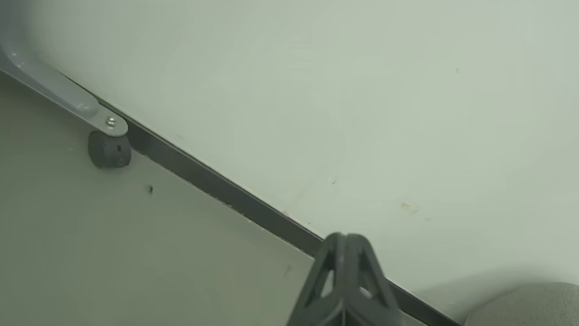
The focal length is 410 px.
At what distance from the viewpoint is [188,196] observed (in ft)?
2.33

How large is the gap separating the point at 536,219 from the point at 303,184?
1.297 ft

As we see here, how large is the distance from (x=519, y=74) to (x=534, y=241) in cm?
30.3

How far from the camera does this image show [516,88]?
529 mm

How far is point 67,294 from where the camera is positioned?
50.3 cm

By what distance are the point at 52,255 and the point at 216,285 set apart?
21.9 centimetres

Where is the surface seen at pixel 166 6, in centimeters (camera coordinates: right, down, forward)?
(-15.8, -20.2, 58.6)

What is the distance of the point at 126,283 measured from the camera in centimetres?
55.1

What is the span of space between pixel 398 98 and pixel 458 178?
0.17 metres

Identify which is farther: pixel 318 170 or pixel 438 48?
pixel 318 170

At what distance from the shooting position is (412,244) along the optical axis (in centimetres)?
70.5

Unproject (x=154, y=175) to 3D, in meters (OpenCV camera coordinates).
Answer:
(-0.221, 0.024, 0.703)

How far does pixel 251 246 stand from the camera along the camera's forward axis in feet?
2.32

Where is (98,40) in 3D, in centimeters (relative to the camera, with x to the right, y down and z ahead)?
(-26.6, -17.0, 63.4)

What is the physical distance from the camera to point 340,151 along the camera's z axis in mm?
641

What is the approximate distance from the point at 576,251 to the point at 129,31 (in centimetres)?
78.7

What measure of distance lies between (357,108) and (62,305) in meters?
0.46

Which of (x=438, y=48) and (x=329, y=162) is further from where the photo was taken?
(x=329, y=162)

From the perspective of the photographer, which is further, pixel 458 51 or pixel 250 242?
pixel 250 242

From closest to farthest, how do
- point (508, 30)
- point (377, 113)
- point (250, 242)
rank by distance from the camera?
point (508, 30), point (377, 113), point (250, 242)

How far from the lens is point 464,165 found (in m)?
0.60

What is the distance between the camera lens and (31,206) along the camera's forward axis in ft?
1.84

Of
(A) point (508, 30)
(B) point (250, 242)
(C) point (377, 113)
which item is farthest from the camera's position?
(B) point (250, 242)
